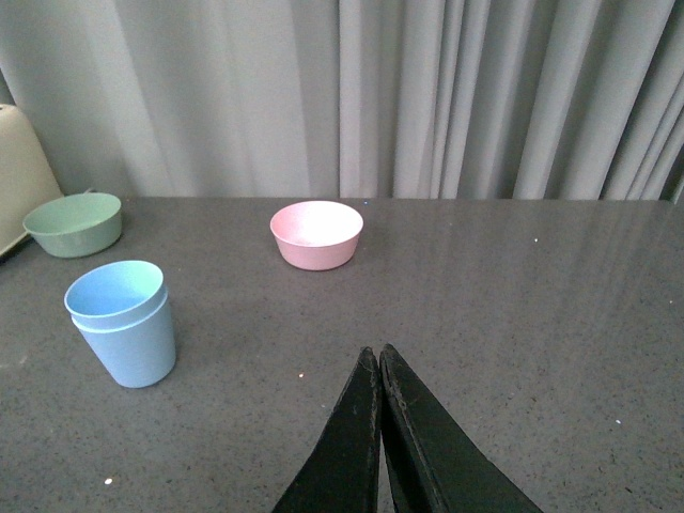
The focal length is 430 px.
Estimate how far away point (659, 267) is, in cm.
55.6
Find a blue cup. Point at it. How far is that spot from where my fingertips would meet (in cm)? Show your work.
Where the fingertips would meet: at (375, 357), depth ≈ 10.0 cm
Blue cup: at (129, 352), depth ≈ 35.0 cm
Ahead = object depth − fingertip depth = 35.0 − 10.0 = 25.0 cm
Right of the fingertips ≈ -18.4 cm
Down from the fingertips ≈ 5.2 cm
Straight-line distance = √(ahead² + right² + down²) = √(25.0² + (-18.4)² + 5.2²) = 31.5 cm
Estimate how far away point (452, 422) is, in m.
0.073
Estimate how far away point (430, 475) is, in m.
0.062
